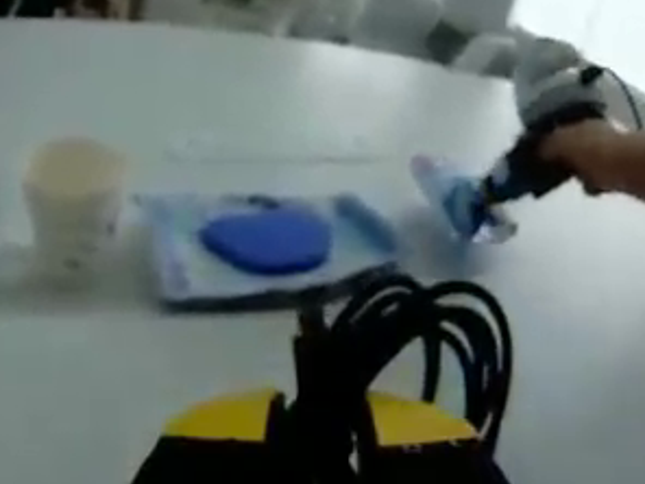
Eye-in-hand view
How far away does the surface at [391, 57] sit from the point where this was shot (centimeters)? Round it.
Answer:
Roughly 117 centimeters from the viewpoint.
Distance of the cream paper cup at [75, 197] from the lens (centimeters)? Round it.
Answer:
The cream paper cup at [75, 197] sits about 24 centimeters away.
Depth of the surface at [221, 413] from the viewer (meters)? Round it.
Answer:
I'd estimate 0.11 meters.
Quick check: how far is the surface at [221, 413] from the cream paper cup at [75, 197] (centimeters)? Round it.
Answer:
Around 19 centimeters, point to point.
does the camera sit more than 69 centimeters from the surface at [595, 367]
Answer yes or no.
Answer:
No
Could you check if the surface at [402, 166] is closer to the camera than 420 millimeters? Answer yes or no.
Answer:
No
